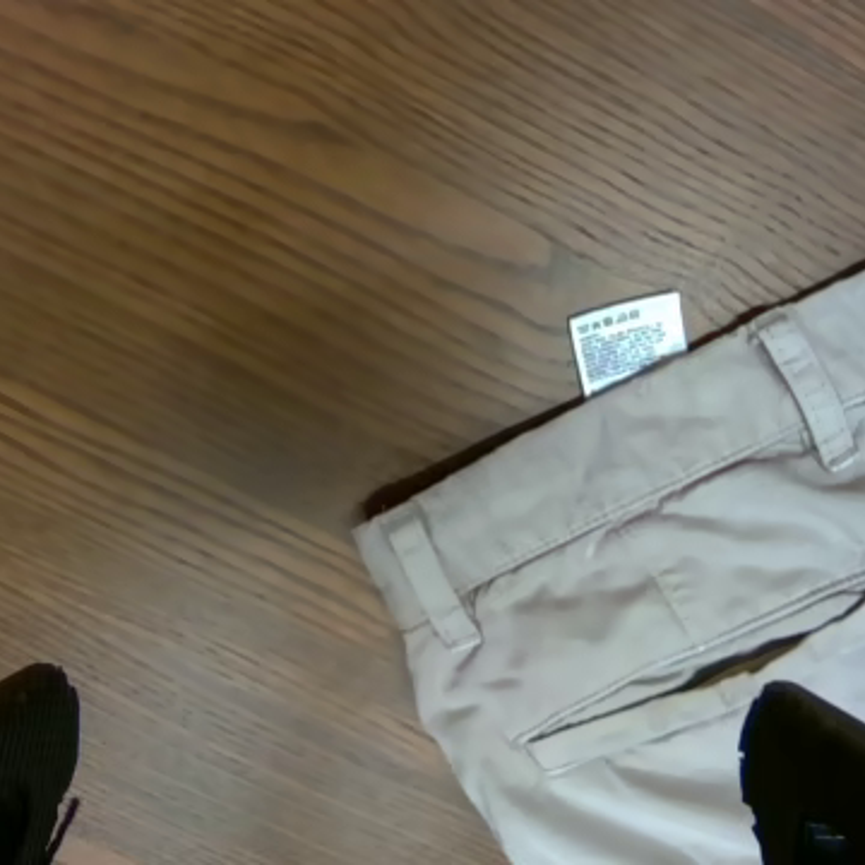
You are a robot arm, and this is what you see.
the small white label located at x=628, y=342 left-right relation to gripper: Right.
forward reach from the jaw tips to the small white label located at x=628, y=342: 175 mm.
